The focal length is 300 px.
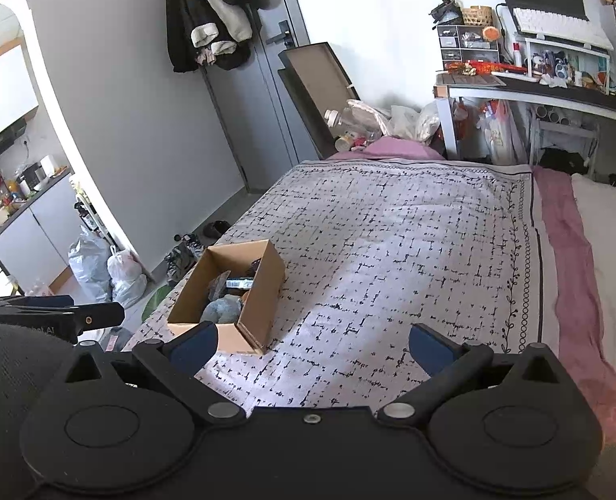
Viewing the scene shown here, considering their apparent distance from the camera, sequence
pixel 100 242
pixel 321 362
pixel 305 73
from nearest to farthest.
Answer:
pixel 321 362 < pixel 305 73 < pixel 100 242

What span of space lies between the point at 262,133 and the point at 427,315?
62.18 inches

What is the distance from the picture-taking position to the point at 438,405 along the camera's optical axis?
0.187 ft

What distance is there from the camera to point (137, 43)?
3.705ft

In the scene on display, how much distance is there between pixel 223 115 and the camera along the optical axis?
175.3 cm

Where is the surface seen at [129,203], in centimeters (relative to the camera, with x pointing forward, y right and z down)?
(137.4, -94.9, -25.0)

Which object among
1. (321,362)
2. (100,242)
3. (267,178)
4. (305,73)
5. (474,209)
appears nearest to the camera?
(321,362)

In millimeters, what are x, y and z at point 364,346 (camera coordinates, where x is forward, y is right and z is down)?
(423, 84, 143)

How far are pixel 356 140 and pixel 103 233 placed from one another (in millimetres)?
1496

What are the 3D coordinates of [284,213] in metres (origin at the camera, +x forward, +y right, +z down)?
(0.802, -0.063, -0.099)

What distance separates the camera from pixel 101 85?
3.486 feet

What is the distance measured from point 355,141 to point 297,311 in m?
0.82

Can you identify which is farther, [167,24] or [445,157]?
[167,24]

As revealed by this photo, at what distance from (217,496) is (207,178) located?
1.93m

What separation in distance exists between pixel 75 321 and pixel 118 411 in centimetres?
15.2

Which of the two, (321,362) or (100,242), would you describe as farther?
(100,242)

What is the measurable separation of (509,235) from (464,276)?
0.514ft

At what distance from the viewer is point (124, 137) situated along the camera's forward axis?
1263 millimetres

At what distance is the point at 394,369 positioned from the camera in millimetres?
378

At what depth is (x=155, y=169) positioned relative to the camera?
4.821 ft

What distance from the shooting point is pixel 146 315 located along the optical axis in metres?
1.36

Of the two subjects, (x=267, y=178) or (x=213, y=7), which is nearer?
(x=213, y=7)

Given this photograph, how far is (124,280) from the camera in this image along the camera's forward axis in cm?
141.1
